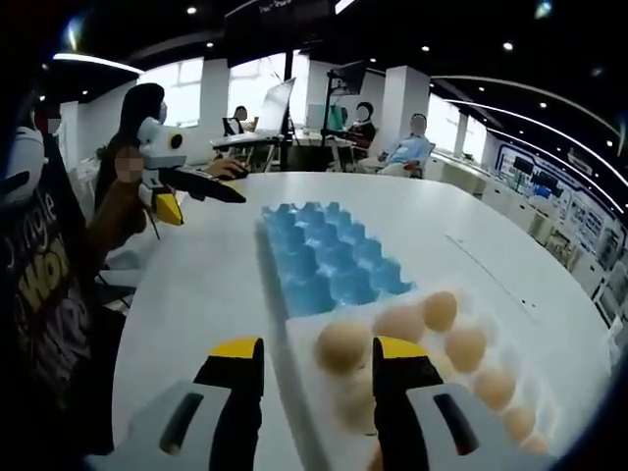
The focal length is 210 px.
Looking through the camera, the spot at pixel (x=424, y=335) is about 16 centimetres away.
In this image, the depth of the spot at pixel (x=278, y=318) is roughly 20 centimetres.
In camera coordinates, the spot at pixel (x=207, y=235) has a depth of 31 centimetres.
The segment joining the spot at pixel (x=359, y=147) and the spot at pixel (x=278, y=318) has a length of 250 centimetres.
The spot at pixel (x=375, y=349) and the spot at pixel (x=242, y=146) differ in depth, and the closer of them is the spot at pixel (x=375, y=349).
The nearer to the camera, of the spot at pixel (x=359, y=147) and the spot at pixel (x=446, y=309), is the spot at pixel (x=446, y=309).
